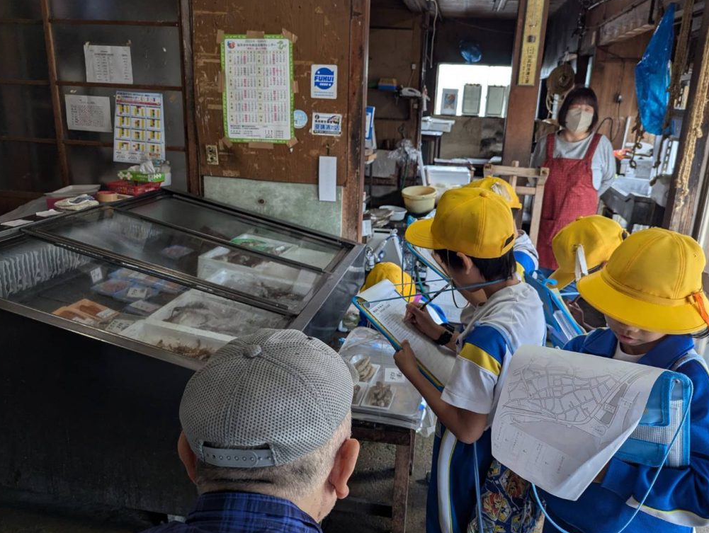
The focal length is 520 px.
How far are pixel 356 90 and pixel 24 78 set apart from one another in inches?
107

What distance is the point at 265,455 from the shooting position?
0.93m

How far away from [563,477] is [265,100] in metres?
3.36

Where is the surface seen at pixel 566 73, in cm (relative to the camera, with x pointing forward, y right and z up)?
(718, 295, 270)

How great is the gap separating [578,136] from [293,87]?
2506 mm

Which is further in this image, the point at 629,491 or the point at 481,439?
the point at 481,439

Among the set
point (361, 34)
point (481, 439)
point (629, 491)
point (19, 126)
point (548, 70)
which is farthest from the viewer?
point (548, 70)

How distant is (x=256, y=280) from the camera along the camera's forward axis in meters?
3.10

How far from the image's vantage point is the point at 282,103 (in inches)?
153

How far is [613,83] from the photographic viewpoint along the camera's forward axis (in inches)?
300

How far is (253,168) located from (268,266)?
1.13m

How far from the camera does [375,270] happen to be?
131 inches

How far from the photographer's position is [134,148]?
4258 mm

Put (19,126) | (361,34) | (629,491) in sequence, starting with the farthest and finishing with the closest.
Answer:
(19,126), (361,34), (629,491)

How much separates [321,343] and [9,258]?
227cm

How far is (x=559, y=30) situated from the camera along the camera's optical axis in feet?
35.5

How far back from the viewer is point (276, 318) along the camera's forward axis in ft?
8.55

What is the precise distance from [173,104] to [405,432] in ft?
10.4

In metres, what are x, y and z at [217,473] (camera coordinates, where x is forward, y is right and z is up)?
(0.96, -0.25, -0.38)

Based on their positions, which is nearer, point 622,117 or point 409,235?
point 409,235

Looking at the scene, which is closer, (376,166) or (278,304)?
(278,304)

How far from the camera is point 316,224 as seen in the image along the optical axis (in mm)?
4153

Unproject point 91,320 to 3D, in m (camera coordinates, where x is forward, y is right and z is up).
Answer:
(2.42, -1.20, -0.25)
